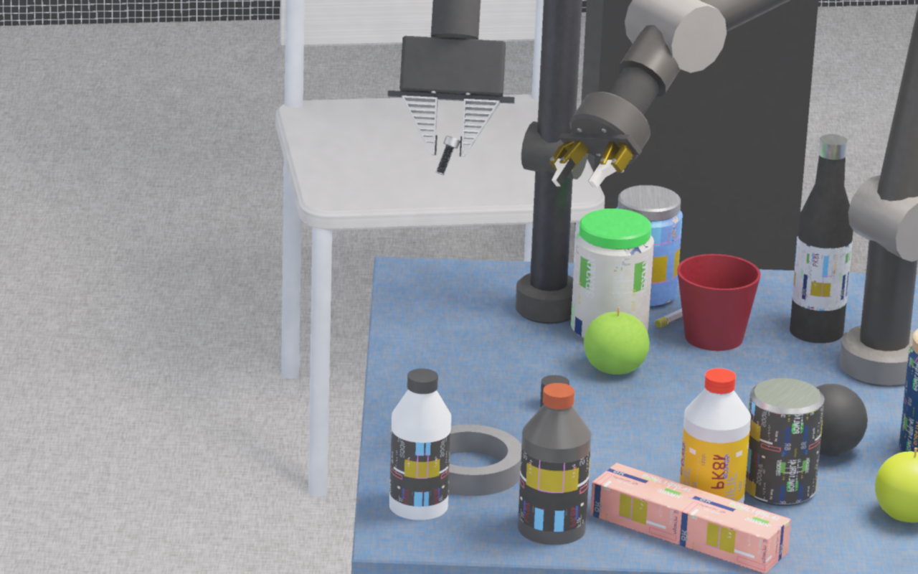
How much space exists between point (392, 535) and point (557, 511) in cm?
16.4

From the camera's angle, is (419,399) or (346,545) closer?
(419,399)

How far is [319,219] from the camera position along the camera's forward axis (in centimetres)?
467.7

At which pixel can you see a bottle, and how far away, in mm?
(716,439), 3256 mm

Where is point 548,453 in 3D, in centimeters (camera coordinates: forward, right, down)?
(319.4, 8.6, 16.0)

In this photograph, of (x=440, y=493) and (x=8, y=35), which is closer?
(x=440, y=493)

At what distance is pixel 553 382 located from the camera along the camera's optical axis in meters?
3.49

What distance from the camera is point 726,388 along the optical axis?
325.3 centimetres

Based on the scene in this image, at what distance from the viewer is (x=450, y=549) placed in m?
3.22

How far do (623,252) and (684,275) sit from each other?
98 mm

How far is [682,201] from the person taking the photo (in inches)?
202.04

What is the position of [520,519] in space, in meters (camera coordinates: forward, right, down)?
(3.251, 0.060, 0.228)

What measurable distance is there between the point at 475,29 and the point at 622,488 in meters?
0.48

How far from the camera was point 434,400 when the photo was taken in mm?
3235

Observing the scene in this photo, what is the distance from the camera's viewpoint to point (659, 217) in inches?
144.54

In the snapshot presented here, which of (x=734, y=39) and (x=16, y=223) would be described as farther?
(x=16, y=223)

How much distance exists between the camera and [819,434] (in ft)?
10.85

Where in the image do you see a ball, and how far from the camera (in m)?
(841, 420), 3.377 m

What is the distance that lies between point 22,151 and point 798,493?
9.600ft
